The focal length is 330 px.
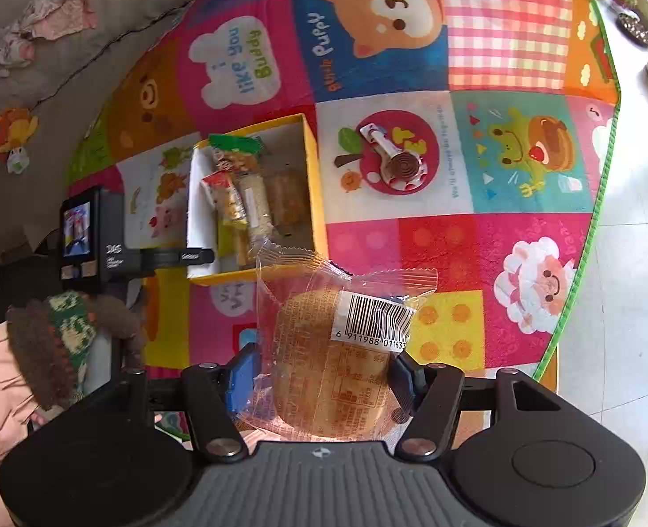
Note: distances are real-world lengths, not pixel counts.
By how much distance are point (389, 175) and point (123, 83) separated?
0.512 meters

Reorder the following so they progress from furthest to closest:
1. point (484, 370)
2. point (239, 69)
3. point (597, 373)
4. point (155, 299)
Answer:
point (597, 373)
point (155, 299)
point (239, 69)
point (484, 370)

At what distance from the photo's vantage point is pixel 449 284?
371mm

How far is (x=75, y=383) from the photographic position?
0.685 feet

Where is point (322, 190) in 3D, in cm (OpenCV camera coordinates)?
(-0.1, -9.6, 43.0)

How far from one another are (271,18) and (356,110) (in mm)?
180

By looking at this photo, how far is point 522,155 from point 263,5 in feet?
1.345

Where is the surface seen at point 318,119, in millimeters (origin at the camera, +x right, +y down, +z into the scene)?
(-7, -207, 447)

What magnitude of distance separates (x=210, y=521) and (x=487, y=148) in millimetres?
465

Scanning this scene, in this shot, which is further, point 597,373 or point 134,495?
point 597,373

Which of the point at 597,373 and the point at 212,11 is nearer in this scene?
the point at 212,11

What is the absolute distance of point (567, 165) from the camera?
13.99 inches

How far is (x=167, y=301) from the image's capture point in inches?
17.92

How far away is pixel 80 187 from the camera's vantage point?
55.9 centimetres

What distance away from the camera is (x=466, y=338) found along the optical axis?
0.355 meters

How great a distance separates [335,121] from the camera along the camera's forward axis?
44.1 cm

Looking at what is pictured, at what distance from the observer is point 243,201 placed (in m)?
0.402

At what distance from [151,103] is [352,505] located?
57.4 centimetres

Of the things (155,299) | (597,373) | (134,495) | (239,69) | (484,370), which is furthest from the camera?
(597,373)

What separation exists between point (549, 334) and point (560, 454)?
0.368m

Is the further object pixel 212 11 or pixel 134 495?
pixel 212 11

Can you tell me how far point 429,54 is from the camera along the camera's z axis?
1.189ft

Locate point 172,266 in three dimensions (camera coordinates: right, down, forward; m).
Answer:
(-0.143, 0.002, 0.292)
